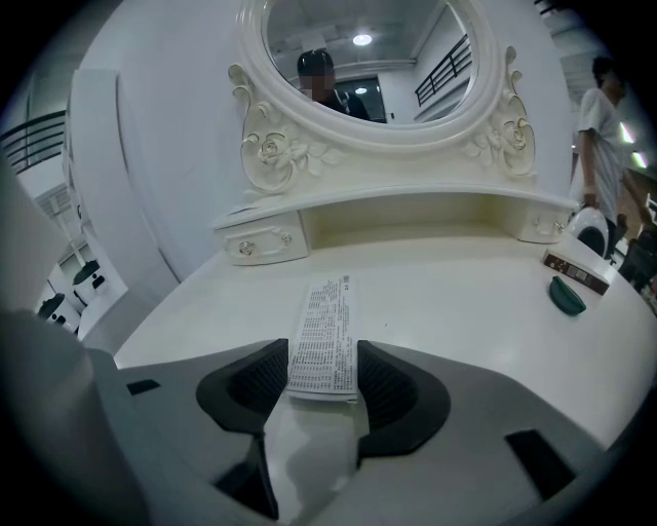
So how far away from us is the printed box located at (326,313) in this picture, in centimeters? 13.1 cm
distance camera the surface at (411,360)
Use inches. 2.6 in
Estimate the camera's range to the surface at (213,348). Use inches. 5.1 in
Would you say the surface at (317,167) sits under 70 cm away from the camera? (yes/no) Yes
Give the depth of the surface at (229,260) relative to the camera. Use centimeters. 27.9 cm
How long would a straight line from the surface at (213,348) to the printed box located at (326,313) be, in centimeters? 12.6 cm
